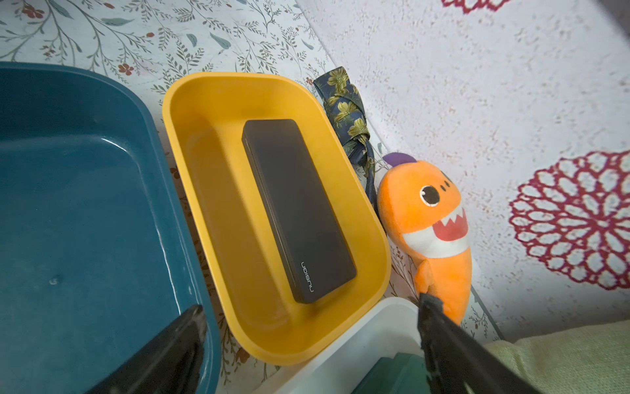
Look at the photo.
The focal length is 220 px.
[request] What two moves in the plane at right angles to the fingers would put the TCP in line with the white tub located at [358, 327], in meters? Leave out the unit. Count right and down as positive.
[reply] [0.036, 0.085]
[request] Move the end effector until it points at the green case located at [392, 372] — how far in each direction, sideways and vertical, in meters? Leave out the unit. Use signs: + is right and down.
[reply] [0.075, 0.146]
[request] 0.1 m forward along the gripper axis — would that still leave it short of the green case located at [392, 372]?
[reply] no
[request] What left-right shift would put the TCP in line with the blue tub located at [85, 204], in meters? Leave out the unit. Use signs: + is right.
[reply] -0.189
[request] How far is the white tub located at [358, 327] beyond where the jaws currently end, along the gripper axis, in meters? Leave out the unit.
[reply] 0.053
[request] if the hand moves 0.048 m straight ahead, does it still fall short of the blue tub located at [85, 204]
[reply] yes
